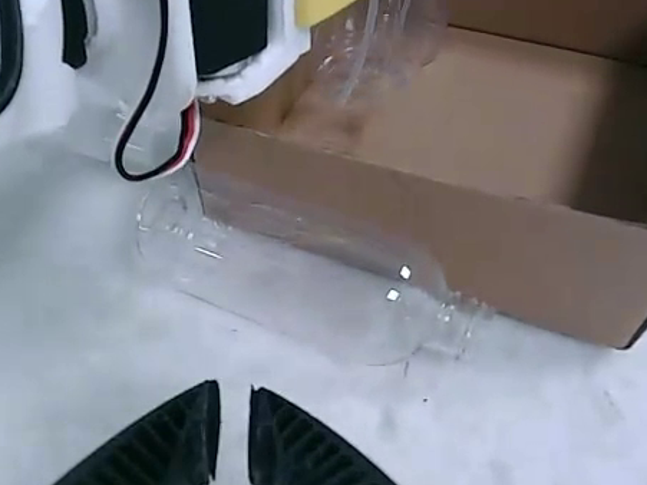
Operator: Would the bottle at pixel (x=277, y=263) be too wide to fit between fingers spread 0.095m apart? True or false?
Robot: False
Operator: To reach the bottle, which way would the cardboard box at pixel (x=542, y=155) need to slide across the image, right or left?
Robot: Left
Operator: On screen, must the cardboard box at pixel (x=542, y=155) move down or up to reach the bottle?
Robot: Down
